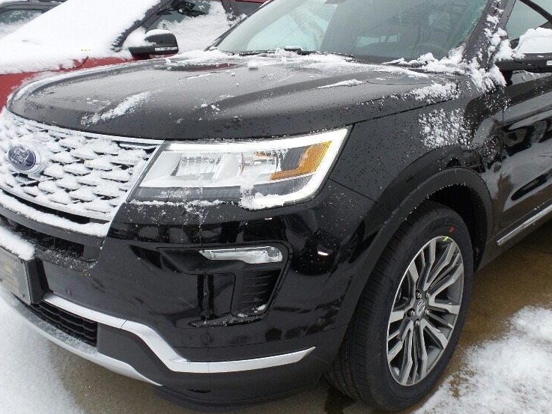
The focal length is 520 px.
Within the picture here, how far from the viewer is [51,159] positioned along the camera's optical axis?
173cm

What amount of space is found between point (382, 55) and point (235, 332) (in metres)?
1.47

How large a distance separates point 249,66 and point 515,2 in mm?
1334

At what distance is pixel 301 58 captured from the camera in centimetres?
235

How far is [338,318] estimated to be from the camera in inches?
62.8

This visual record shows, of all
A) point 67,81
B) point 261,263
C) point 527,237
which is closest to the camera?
point 261,263

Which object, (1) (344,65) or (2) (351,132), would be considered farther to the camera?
(1) (344,65)

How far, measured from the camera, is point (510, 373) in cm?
218

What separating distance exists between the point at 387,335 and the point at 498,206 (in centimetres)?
86

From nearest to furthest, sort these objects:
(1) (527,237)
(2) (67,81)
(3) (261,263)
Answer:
(3) (261,263) → (2) (67,81) → (1) (527,237)

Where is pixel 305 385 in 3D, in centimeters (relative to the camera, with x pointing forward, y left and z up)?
(169, -10, -57)

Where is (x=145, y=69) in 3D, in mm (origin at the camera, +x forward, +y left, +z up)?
(2211, 544, 579)

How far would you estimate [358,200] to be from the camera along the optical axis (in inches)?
60.8

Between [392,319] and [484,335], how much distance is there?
932mm

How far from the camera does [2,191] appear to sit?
1912mm

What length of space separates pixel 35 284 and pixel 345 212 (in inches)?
39.7

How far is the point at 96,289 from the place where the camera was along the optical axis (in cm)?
156

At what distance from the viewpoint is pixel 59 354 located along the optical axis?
236 centimetres

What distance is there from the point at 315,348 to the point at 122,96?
100 cm

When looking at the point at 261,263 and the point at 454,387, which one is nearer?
the point at 261,263

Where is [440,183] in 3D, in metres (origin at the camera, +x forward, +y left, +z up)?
(1.81, -0.58, 0.08)

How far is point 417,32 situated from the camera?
2351 mm

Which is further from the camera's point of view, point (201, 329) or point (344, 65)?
point (344, 65)
